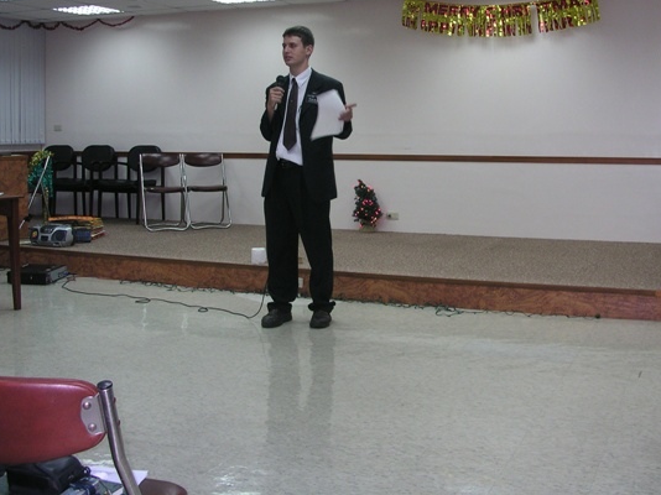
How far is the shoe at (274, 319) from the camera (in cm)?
512.2
